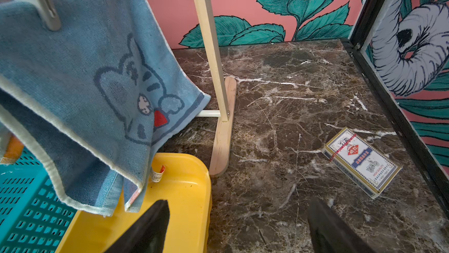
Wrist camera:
(1) Which way does the basket located at 31,218 travel if it's shoved inward, toward the photo's middle, left or right?
Solution: right
(2) Pushing the small printed box located at 370,170 rightward: does that bring it nearer the image centre?
Solution: no
